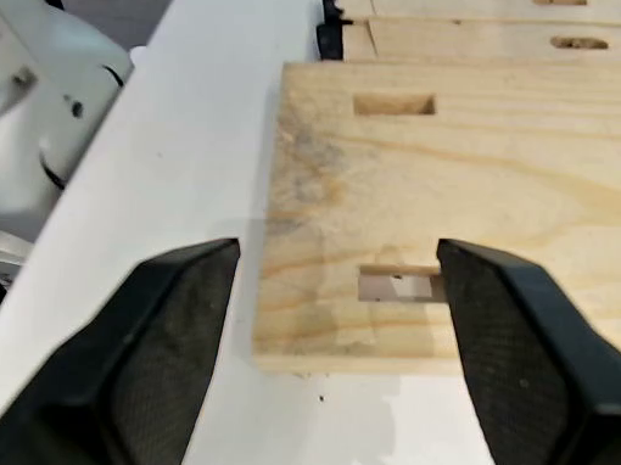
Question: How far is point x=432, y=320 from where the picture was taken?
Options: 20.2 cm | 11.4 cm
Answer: 11.4 cm

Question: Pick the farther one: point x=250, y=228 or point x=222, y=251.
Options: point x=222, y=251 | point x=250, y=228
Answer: point x=250, y=228

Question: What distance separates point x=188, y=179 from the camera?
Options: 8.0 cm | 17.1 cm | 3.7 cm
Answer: 17.1 cm

